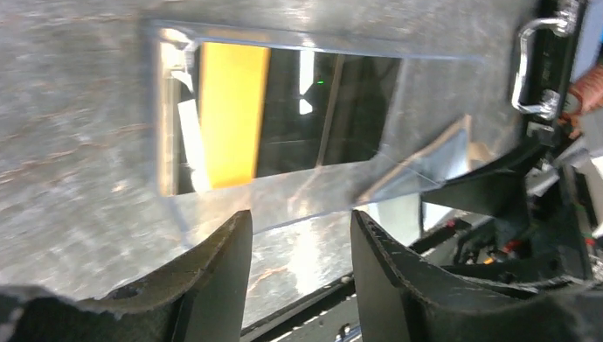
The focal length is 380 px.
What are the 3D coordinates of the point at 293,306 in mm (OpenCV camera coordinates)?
(-8, 123, 345)

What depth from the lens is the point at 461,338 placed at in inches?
1.86

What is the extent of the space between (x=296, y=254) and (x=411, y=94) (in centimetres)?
16.5

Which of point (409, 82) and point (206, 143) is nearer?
point (206, 143)

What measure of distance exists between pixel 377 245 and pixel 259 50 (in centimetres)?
15.4

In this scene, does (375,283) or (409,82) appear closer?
(375,283)

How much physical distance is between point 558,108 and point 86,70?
445mm

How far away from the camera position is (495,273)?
10.36 inches

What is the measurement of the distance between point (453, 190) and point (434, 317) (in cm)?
31.6

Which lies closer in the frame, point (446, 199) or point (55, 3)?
point (55, 3)

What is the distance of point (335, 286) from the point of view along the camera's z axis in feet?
1.23

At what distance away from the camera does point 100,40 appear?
0.566ft

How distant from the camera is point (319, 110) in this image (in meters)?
0.26

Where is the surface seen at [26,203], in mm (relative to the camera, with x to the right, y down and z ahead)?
(-133, 16, 183)

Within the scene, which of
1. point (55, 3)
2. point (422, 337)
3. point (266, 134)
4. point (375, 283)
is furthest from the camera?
point (266, 134)

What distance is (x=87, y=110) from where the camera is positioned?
0.18 m

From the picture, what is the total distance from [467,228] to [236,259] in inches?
17.62

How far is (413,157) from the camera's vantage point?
0.35 metres

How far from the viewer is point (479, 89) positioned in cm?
37.1

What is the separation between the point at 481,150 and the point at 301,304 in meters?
0.26

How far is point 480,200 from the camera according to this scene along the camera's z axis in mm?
346

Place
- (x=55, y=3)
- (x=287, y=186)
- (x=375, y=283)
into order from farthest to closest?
1. (x=287, y=186)
2. (x=55, y=3)
3. (x=375, y=283)

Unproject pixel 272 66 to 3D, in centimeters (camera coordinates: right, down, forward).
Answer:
(-1.8, -6.3, 22.8)
